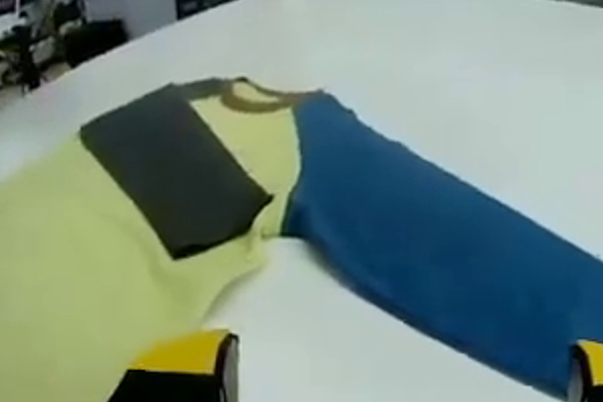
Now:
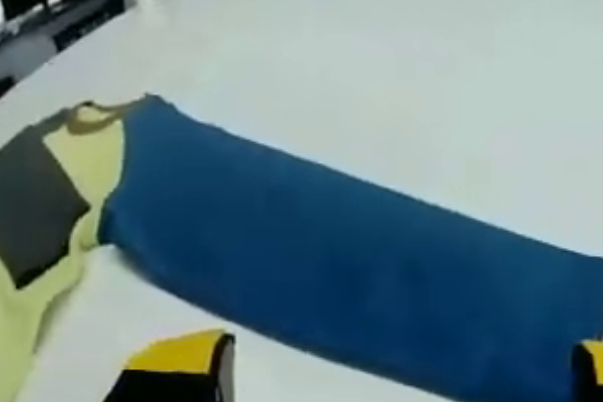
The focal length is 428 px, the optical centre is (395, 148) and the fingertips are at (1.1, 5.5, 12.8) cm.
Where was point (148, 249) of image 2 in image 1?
[349, 255]
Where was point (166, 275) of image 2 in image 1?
[372, 287]
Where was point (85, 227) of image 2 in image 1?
[268, 216]
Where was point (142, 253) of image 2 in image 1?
[342, 258]
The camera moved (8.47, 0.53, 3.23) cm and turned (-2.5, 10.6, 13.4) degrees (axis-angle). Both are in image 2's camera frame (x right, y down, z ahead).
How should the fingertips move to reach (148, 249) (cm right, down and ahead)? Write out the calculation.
Same point in image 1: (349, 255)
Lens distortion: too large to triangulate
Depth by eye ≈ 22.0 cm
Right of the camera ≈ -14.8 cm
Down from the camera ≈ 6.0 cm
From the fingertips = (right, down, depth) − fingertips = (-14.8, 6.0, 22.0) − (1.1, 5.5, 12.8) = (-15.9, 0.5, 9.2) cm
Between the fingers? no
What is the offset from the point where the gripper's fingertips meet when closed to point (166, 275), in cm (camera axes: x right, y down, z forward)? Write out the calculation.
Same point in image 1: (372, 287)
Lens distortion: too large to triangulate
Depth by eye ≈ 20.5 cm
Right of the camera ≈ -12.7 cm
Down from the camera ≈ 7.0 cm
From the fingertips = (right, down, depth) − fingertips = (-12.7, 7.0, 20.5) − (1.1, 5.5, 12.8) = (-13.8, 1.5, 7.7) cm
Between the fingers? no
